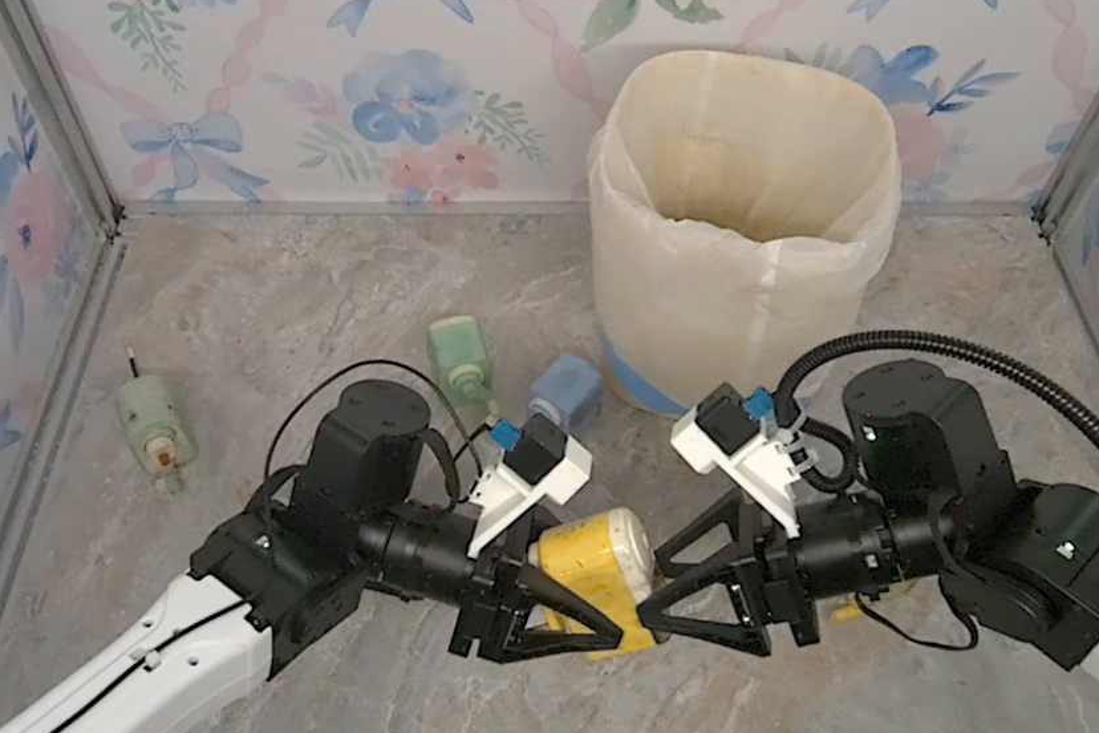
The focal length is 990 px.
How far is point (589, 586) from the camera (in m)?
0.611
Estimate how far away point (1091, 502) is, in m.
0.520
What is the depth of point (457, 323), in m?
1.029
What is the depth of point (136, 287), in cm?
115.7
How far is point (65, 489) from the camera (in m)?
0.993
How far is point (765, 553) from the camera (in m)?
0.564
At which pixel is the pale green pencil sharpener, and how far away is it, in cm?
(157, 430), 94.3 cm
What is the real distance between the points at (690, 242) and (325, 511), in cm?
37.1
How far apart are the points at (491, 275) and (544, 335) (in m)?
0.110
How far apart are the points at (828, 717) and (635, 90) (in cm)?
58.4
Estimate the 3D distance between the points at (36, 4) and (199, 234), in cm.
30.8
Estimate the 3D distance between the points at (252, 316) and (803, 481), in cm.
71.9
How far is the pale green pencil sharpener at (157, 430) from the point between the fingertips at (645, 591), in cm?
53.0
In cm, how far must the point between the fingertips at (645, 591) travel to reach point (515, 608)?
9.1
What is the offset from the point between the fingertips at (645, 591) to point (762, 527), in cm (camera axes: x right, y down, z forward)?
6.3, -5.2, -5.1
